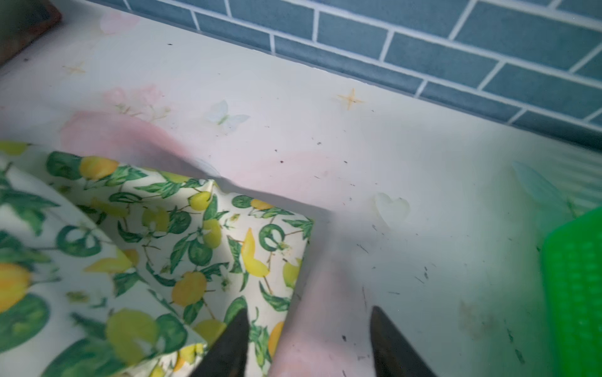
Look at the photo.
Looking at the point at x=138, y=142 and the cloth located at x=163, y=244, the camera sits closer to the cloth located at x=163, y=244.
The direct distance between the cloth located at x=163, y=244 and the point at x=358, y=195 works out to 17.5 centimeters.
The camera sees the point at x=398, y=338 at a depth of 7.2 centimeters.
The actual distance between the point at x=246, y=340 and the point at x=519, y=156 is close to 32.7 centimeters.
The camera sees the point at x=358, y=195 at a depth of 20.7 centimeters.
From where the picture was taken, the point at x=448, y=241 is about 19.5 centimeters away.
The point at x=109, y=46 is at a depth of 26.6 centimeters.
